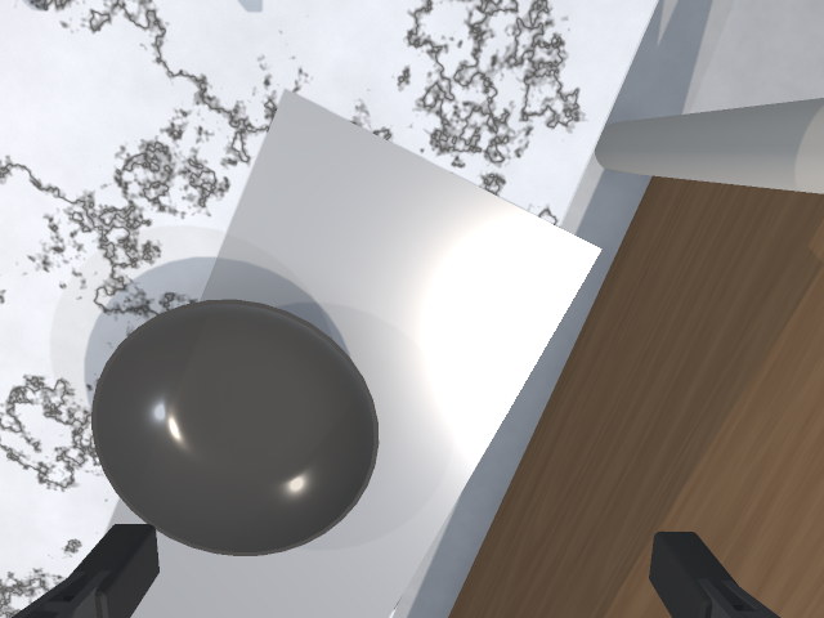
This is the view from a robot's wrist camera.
Find how much the spot at (234, 57) is above or below the end effector axis, per the wrist camera.
Answer: up by 13.4 cm
gripper has to go right for the spot at (45, 357)? Yes or no?
Answer: no
In the end effector frame, what up/down move lines me up with the spot at (72, 37)?
Answer: up by 14.4 cm
How far left/right must the TCP travel to sit in line with the bowl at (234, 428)?
Answer: left by 12.0 cm
Looking at the image, is the spot at (234, 57) situated on the gripper's left or right?
Answer: left
Does the end effector have to travel left to line up with the spot at (72, 37)? Yes or no?
Answer: yes
